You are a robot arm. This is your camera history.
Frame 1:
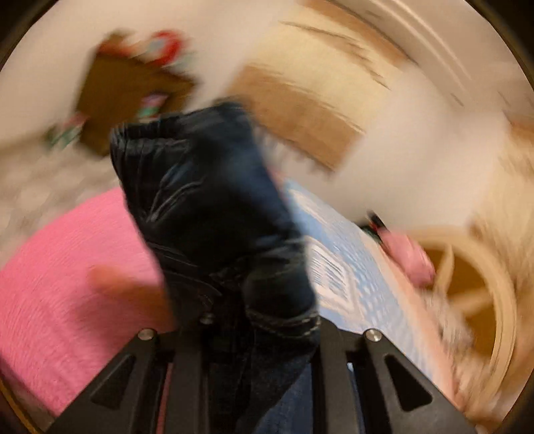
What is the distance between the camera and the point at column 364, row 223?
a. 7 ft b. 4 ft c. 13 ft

a. 7 ft

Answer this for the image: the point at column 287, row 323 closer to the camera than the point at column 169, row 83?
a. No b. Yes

b. Yes

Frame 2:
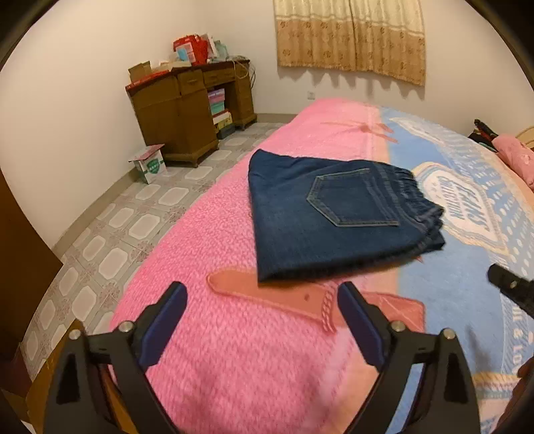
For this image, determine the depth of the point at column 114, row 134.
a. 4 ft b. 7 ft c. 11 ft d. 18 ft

a. 4 ft

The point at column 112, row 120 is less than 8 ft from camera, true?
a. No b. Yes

b. Yes

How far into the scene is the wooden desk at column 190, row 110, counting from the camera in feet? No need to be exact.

4 ft

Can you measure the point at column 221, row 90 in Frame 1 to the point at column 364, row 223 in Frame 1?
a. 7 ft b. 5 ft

a. 7 ft

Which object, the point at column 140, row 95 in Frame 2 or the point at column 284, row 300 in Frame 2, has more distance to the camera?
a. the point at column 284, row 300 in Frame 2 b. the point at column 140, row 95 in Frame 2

b. the point at column 140, row 95 in Frame 2

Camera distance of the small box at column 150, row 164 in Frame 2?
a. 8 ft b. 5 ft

b. 5 ft

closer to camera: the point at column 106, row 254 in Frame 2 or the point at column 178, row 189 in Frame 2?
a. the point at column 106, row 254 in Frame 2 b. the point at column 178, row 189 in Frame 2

a. the point at column 106, row 254 in Frame 2

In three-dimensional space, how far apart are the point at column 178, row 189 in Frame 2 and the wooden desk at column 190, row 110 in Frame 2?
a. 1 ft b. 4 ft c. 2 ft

c. 2 ft

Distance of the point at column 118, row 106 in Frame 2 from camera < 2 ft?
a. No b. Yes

a. No

